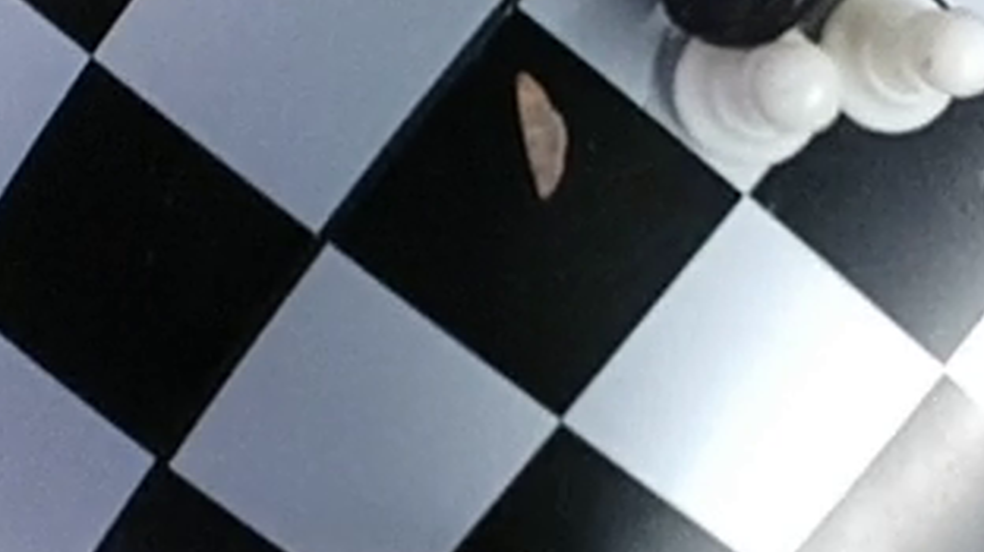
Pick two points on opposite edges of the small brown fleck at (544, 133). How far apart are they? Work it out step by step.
Physical size ≈ 1.2 cm
Edges: (535, 80), (554, 192)
Size in the image = √((554 - 535)² + (192 - 80)²) = 114 px
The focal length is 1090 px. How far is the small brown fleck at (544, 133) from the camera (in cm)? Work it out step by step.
Distance = focal length × physical size / size in the image = 1090 × 1.2 / 114 = 11.5 cm
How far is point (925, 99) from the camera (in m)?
0.107
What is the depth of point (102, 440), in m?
0.113
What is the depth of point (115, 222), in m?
0.108
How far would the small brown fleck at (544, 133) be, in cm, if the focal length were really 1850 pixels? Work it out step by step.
Distance = focal length × physical size / size in the image = 1850 × 1.2 / 114 = 19.5 cm
